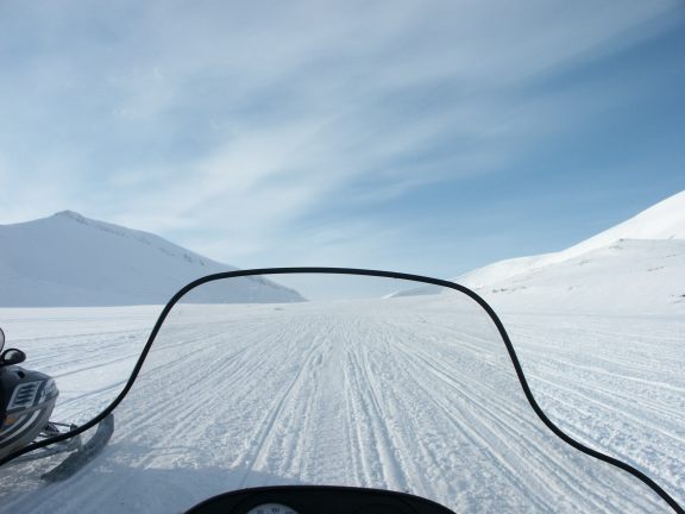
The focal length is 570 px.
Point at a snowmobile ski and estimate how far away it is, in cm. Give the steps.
Position in the image: (83, 452)
Edge pixels: (46, 481), (113, 424)
Size in the image = √((113 - 46)² + (481 - 424)²) = 88 px
True size ≈ 75.0 cm
Depth = focal length × true size / size in the image = 570 × 75.0 / 88 = 485.8 cm
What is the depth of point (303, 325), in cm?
513.3
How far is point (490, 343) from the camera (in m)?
4.864
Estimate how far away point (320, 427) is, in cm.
488.7
